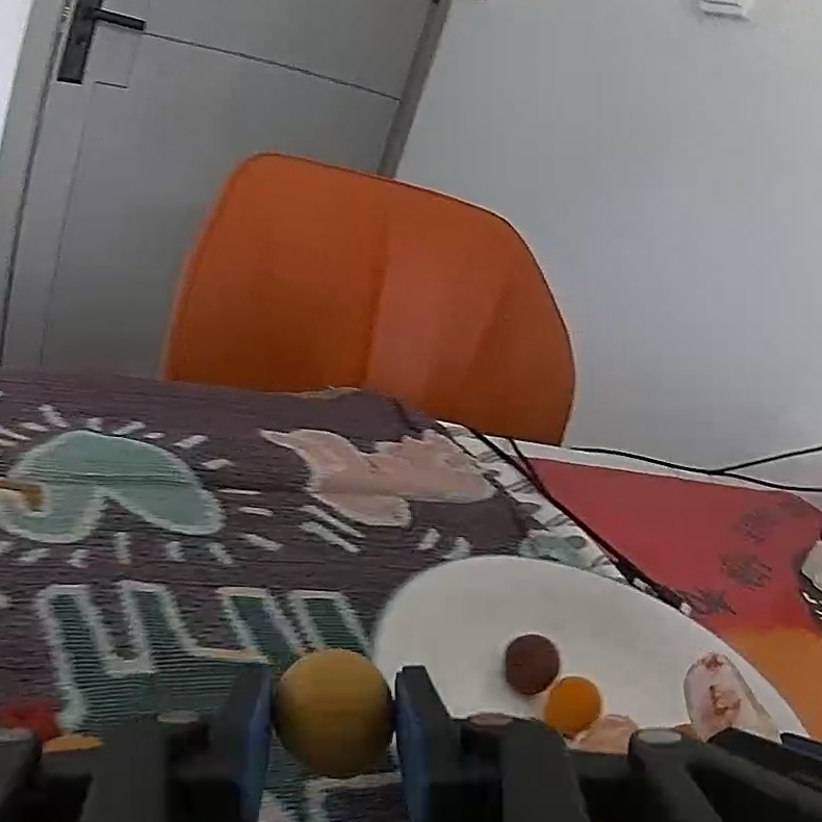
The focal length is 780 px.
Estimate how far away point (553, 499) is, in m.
0.507
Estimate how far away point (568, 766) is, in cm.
9.0
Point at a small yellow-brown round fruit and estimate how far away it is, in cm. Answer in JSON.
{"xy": [332, 709], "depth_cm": 13.2}
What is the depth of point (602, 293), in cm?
116.4
